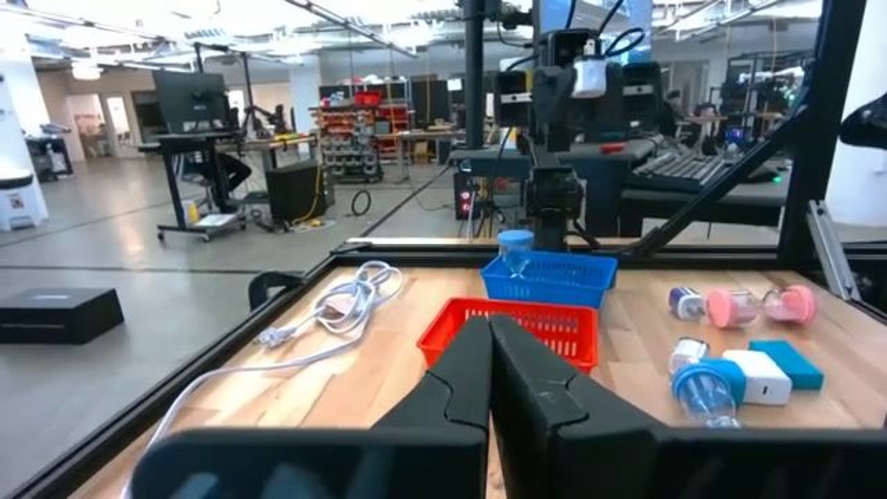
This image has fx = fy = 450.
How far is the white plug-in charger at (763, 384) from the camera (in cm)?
36.5
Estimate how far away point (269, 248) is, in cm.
371.0
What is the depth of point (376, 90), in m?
5.042
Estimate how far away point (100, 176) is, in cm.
526.4
